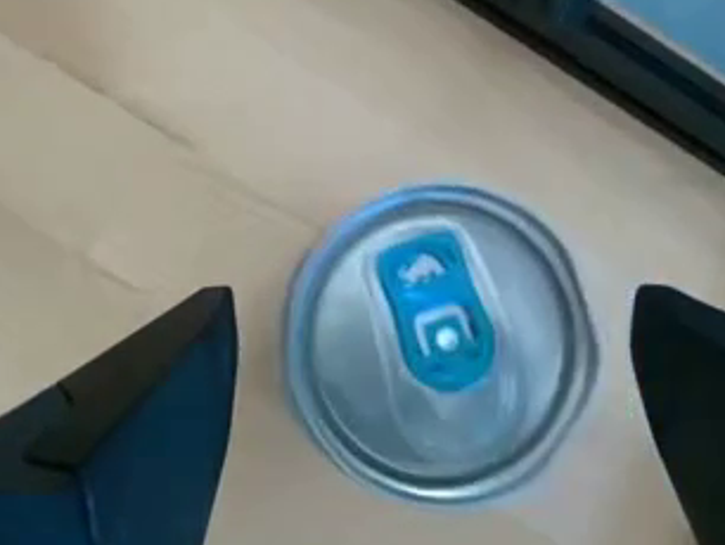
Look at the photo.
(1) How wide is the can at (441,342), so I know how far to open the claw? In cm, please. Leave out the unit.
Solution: 10.7
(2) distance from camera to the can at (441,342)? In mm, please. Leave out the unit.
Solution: 257
